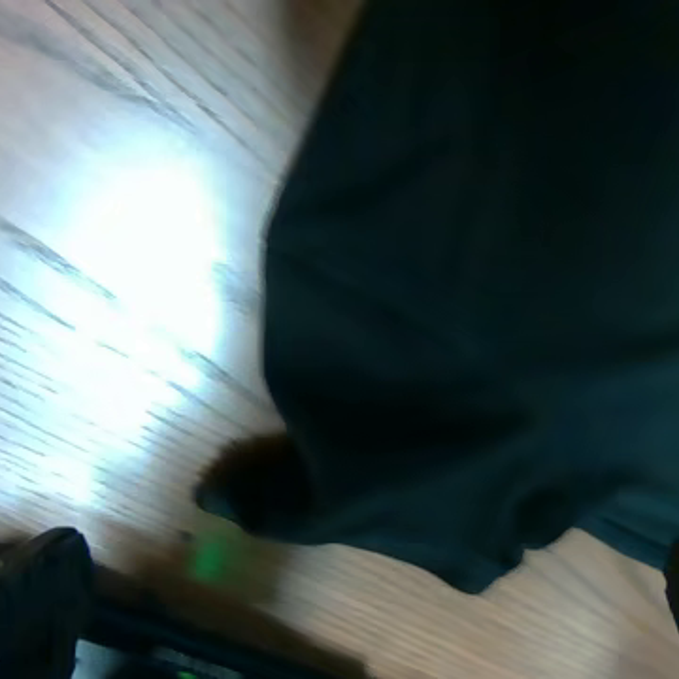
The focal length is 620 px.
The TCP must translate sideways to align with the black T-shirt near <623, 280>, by 9.6 cm right.
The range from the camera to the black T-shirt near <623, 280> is 24.3 cm.
